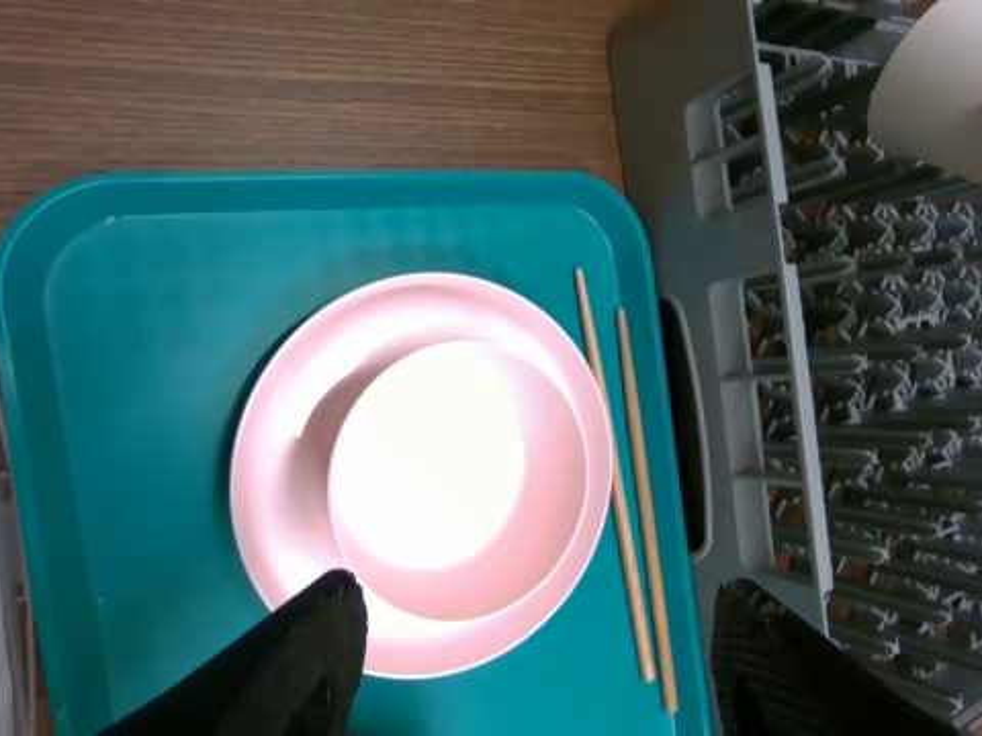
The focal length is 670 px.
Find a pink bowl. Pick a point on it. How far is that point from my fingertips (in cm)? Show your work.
Where the fingertips would meet: pixel (535, 604), depth ~ 9.5 cm
Pink bowl: pixel (455, 483), depth ~ 33.2 cm
Ahead = object depth - fingertip depth = 33.2 - 9.5 = 23.7 cm
Right of the fingertips ~ -4.3 cm
Down from the fingertips ~ 2.3 cm
Straight-line distance = sqrt(ahead**2 + right**2 + down**2) = sqrt(23.7**2 + (-4.3)**2 + 2.3**2) = 24.2 cm
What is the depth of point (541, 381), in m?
0.330
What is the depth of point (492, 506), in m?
0.340
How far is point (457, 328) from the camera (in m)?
0.328
